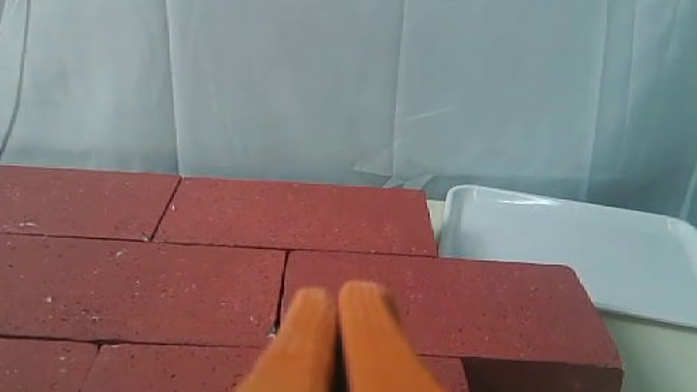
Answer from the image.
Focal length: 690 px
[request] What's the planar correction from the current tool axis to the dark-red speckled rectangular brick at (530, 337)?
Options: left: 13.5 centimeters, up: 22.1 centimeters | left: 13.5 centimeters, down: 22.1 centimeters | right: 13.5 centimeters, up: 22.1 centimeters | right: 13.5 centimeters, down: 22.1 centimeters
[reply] right: 13.5 centimeters, down: 22.1 centimeters
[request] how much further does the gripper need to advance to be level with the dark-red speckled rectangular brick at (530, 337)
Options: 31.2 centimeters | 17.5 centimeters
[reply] 31.2 centimeters
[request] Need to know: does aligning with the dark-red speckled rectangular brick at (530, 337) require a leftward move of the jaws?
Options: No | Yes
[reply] No
